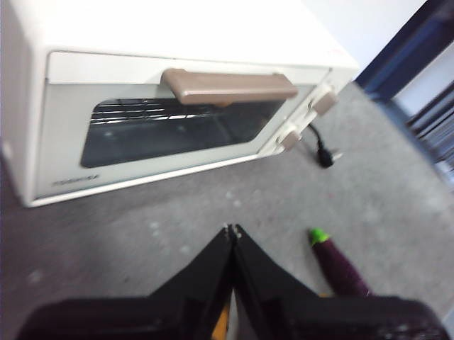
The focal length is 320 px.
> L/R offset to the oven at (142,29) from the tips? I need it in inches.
Left: 2.5 inches
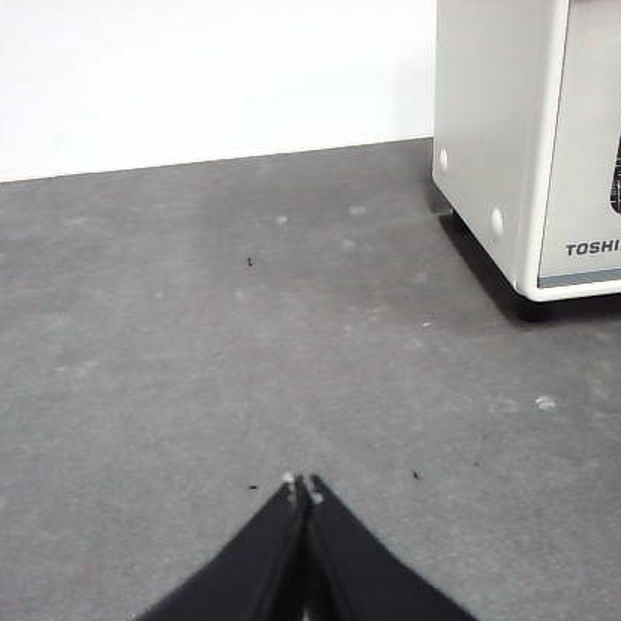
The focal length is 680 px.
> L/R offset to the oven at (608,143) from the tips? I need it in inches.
Right: 5.8 inches
